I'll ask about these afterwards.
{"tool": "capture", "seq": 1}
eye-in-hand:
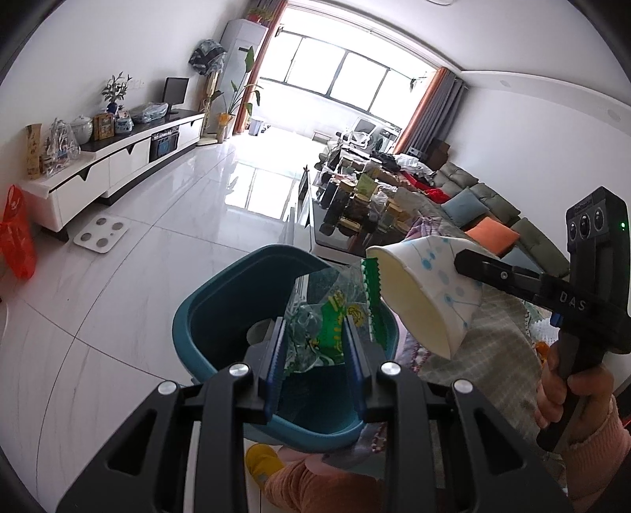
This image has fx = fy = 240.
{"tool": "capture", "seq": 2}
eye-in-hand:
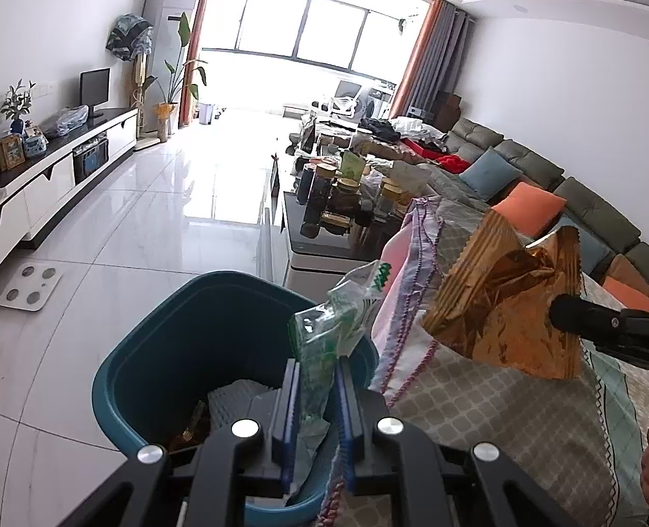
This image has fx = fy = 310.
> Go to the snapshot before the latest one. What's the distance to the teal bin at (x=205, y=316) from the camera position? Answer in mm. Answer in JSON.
{"result_mm": 216}
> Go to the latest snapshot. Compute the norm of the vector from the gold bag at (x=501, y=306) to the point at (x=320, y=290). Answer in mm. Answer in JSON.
{"result_mm": 791}
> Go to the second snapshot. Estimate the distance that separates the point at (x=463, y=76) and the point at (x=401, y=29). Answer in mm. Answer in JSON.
{"result_mm": 1538}
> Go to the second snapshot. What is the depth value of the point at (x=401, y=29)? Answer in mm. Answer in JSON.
{"result_mm": 3588}
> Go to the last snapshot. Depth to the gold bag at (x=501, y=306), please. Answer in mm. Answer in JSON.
{"result_mm": 135}
